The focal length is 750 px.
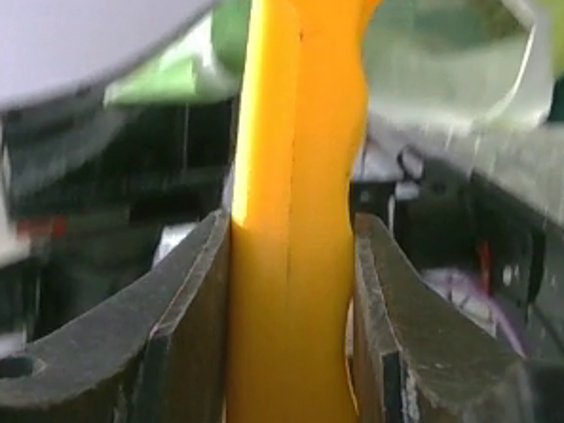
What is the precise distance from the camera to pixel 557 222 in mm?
486

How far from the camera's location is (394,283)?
0.10 metres

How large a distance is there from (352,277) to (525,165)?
1.402 ft

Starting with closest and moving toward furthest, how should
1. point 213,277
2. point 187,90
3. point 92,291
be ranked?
point 213,277 → point 187,90 → point 92,291

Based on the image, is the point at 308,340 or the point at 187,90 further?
the point at 187,90

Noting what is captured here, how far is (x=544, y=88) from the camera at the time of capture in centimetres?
23.0

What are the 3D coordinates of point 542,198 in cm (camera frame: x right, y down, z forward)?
(17.7, -0.9, 50.2)

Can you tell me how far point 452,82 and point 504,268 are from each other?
309 mm

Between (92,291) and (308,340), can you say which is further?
(92,291)

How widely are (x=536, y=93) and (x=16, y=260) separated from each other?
268mm

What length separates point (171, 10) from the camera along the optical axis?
2.539 ft

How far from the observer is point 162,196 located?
35.2cm

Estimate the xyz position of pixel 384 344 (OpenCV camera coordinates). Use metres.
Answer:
(0.011, 0.015, 0.084)

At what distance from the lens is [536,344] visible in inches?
20.43

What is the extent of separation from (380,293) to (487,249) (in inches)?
19.42

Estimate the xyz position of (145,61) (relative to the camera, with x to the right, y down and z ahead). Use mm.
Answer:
(-59, -65, 321)

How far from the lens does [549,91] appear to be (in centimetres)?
23.3

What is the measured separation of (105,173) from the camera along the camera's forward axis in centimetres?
33.4

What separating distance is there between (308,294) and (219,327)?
0.054 ft

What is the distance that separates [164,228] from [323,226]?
0.25 metres

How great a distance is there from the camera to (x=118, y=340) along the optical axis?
0.09 meters

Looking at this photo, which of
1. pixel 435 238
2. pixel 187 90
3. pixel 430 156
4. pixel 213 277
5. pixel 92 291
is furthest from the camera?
pixel 430 156

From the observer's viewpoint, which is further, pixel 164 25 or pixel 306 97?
pixel 164 25
